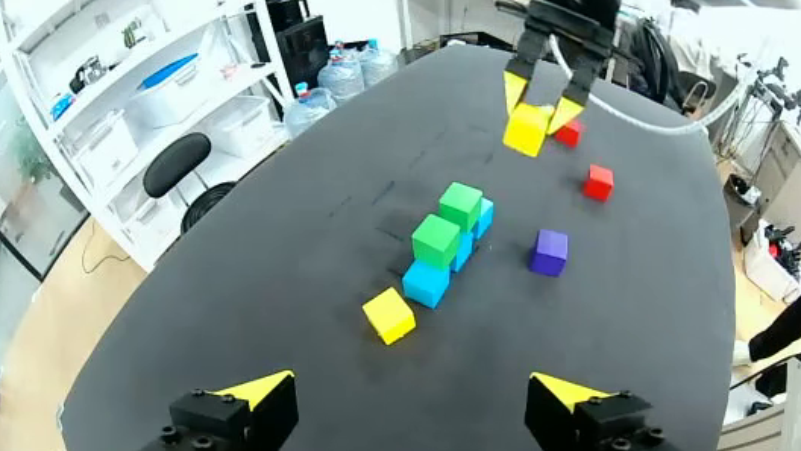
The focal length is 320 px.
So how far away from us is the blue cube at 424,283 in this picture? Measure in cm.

Approx. 26.2 cm

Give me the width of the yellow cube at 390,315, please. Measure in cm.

Approx. 3.2 cm

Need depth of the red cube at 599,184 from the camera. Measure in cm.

Approx. 32.3 cm

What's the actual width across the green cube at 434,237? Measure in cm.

Approx. 3.5 cm

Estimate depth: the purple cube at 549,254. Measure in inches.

Approx. 10.5 in

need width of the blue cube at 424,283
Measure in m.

Approx. 0.036 m

